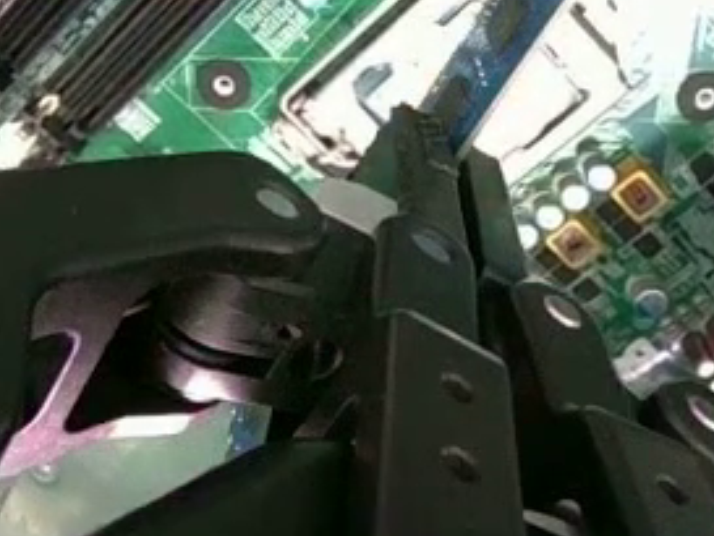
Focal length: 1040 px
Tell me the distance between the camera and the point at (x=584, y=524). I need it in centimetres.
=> 9.6cm
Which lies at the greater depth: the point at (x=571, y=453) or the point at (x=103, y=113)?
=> The point at (x=103, y=113)
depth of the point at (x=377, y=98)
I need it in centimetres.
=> 22.4cm
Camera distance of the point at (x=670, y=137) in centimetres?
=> 23.3cm
